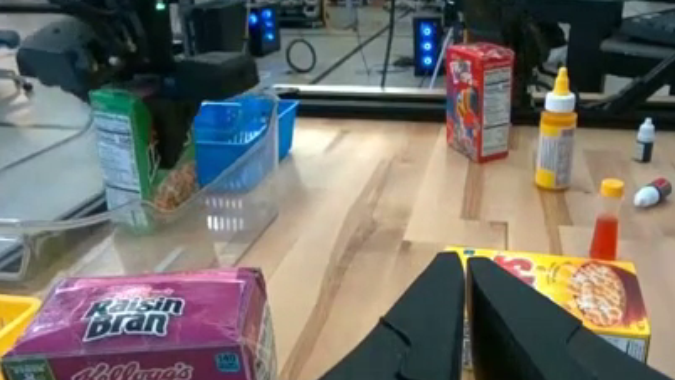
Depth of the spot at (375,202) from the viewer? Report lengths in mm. 548
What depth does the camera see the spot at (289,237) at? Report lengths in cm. 50.8
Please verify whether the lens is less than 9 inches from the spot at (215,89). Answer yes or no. no
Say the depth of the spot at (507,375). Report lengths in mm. 75
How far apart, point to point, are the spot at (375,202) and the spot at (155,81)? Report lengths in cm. 23.0
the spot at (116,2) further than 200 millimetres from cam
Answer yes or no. yes
